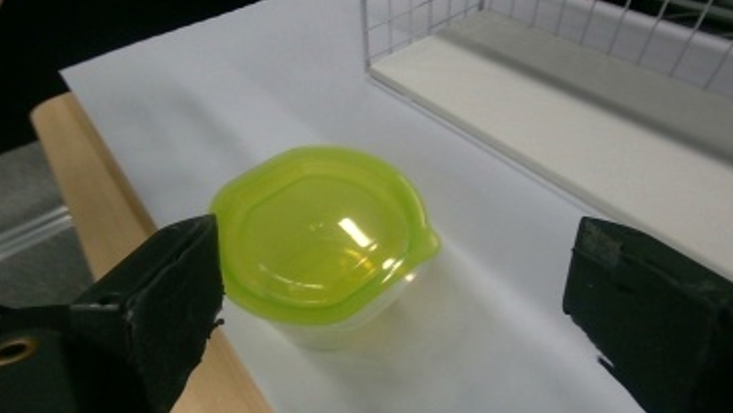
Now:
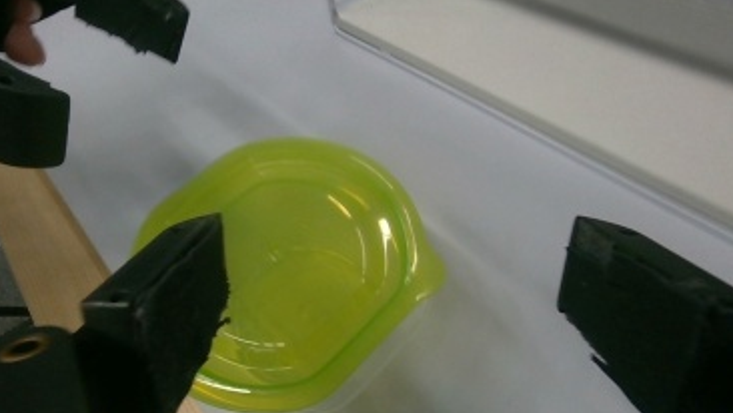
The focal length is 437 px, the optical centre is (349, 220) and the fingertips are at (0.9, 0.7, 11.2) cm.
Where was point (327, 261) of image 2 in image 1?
[349, 238]
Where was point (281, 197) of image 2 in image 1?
[320, 189]
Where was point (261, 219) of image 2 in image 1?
[304, 203]
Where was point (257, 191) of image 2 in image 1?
[302, 182]
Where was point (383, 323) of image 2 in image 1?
[383, 280]
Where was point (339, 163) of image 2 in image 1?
[369, 168]
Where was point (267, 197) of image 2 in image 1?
[310, 188]
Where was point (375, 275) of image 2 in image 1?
[383, 250]
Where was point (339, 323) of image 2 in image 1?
[347, 280]
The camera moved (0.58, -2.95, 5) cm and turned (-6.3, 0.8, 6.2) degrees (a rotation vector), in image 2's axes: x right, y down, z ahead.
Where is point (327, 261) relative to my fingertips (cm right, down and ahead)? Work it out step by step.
Match in image 1: (349, 238)
Lens distortion: small
Without the rotation = (349, 238) rotated by (6.3, -0.8, -6.2) degrees = (342, 190)
Shift in y = 190 - 261 = -71 px
Pixels from centre = 190 - 220 = -30 px
Depth = (focal length * move down - pixels from centre * move ahead) / shift = (437 * (-2.95) - (-30) * 5) / (-71) = (-1289.15 - (-150)) / (-71) = -1139.15 / (-71) = 16.0 cm
Right of the camera = (x - centre x) * depth / focal length = (327 - 349) * 16.0 / 437 = -0.8 cm
Down from the camera = (y - centre y) * depth / focal length = (261 - 220) * 16.0 / 437 = 1.5 cm
Offset = (right, down, depth) - fingertips = (-0.8, 1.5, 16.0) - (0.9, 0.7, 11.2) = (-1.7, 0.8, 4.8) cm
Would closing now pinch that exact spot? no
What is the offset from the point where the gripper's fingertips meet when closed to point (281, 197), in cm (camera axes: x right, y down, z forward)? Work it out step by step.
Match in image 1: (320, 189)
Lens distortion: small
Without the rotation = (320, 189) rotated by (6.3, -0.8, -6.2) degrees = (308, 144)
Shift in y = 144 - 197 = -53 px
Pixels from centre = 144 - 220 = -76 px
Depth = (focal length * move down - pixels from centre * move ahead) / shift = (437 * (-2.95) - (-76) * 5) / (-53) = (-1289.15 - (-380)) / (-53) = -909.15 / (-53) = 17.2 cm
Right of the camera = (x - centre x) * depth / focal length = (281 - 349) * 17.2 / 437 = -2.7 cm
Down from the camera = (y - centre y) * depth / focal length = (197 - 220) * 17.2 / 437 = -0.9 cm
Offset = (right, down, depth) - fingertips = (-2.7, -0.9, 17.2) - (0.9, 0.7, 11.2) = (-3.6, -1.6, 6.0) cm
Would closing now pinch that exact spot? no
